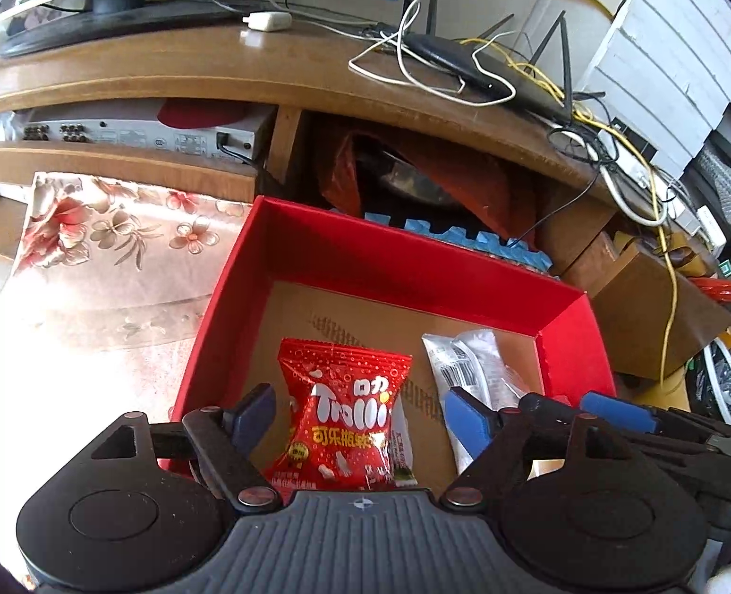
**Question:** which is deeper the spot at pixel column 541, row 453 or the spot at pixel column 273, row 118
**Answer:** The spot at pixel column 273, row 118, by depth.

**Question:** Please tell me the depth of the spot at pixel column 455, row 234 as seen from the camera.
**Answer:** Looks like 387 mm.

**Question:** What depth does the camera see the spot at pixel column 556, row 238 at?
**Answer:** 486 mm or so.

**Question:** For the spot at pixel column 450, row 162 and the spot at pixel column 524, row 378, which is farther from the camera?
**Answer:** The spot at pixel column 450, row 162, it's more distant.

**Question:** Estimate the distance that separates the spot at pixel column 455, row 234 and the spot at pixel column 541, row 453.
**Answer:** It comes to 327 mm.

